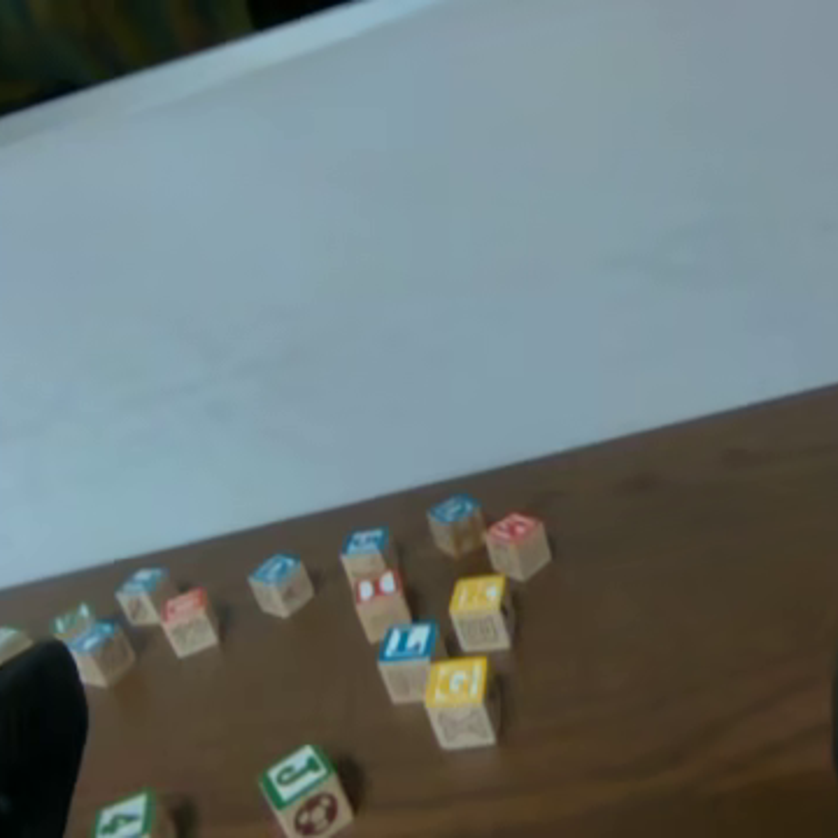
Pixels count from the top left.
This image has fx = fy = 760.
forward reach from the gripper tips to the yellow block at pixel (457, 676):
8.5 in
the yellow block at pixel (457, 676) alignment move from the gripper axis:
0.2 in right, then 8.0 in down
